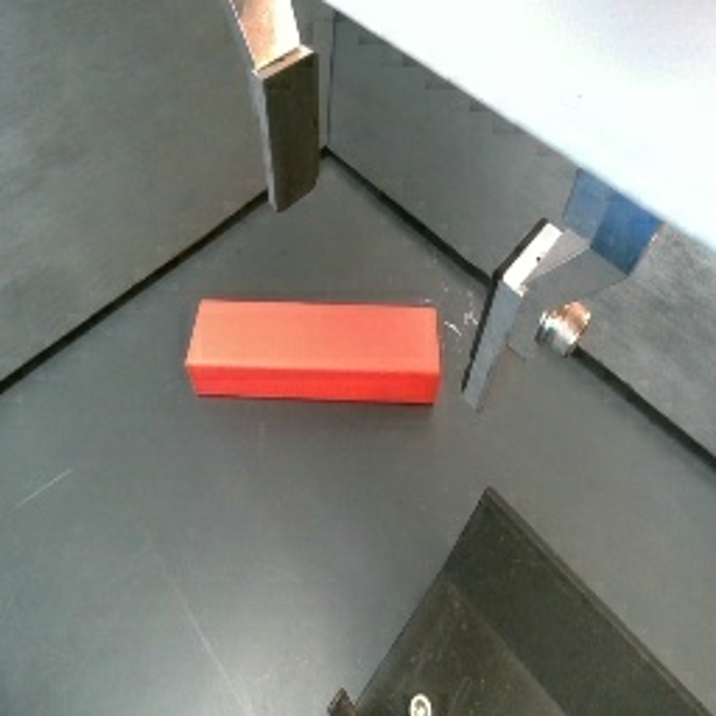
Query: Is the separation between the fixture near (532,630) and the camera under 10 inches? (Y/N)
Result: Y
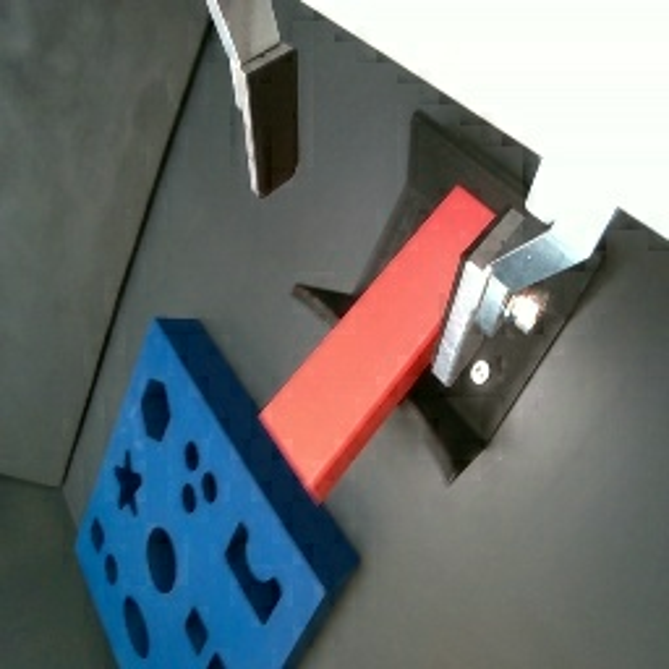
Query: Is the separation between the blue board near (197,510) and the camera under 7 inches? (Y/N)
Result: N
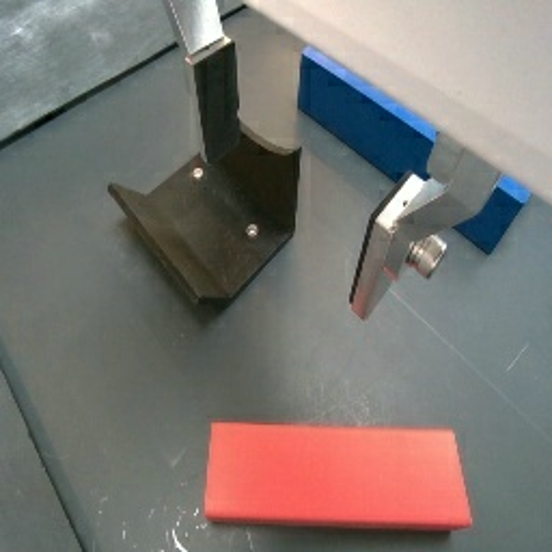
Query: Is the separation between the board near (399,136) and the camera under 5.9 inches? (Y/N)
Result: N
